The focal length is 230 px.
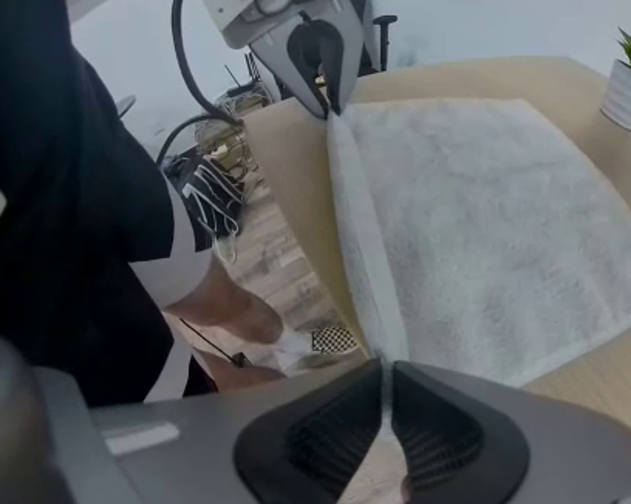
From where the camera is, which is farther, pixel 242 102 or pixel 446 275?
pixel 242 102

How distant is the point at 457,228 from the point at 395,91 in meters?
0.240

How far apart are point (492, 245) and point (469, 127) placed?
5.95 inches

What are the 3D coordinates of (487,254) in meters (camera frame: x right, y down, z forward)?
(0.107, 0.002, 0.120)

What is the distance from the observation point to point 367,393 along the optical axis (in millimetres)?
91

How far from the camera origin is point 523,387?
0.290ft

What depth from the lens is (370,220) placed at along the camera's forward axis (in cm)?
14.8

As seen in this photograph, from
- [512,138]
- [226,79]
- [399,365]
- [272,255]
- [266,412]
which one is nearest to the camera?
[266,412]

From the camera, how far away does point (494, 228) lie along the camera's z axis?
123mm

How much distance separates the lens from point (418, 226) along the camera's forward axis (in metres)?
0.138

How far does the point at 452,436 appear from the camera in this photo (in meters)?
0.057

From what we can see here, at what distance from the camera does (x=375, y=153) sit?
0.189 meters

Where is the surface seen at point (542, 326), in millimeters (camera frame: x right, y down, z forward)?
(132, 48, 93)

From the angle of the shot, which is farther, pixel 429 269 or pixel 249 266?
pixel 249 266

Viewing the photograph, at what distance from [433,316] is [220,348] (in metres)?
1.053

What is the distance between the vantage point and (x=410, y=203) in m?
0.146

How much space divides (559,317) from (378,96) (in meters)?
0.310

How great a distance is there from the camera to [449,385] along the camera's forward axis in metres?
0.070

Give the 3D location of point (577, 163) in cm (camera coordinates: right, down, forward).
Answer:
(26.1, -9.6, 13.1)

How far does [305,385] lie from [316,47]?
27.5cm

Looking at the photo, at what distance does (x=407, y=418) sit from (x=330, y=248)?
0.363ft

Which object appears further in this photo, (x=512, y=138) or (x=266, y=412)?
(x=512, y=138)

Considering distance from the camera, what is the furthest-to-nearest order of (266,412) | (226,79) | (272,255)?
1. (226,79)
2. (272,255)
3. (266,412)
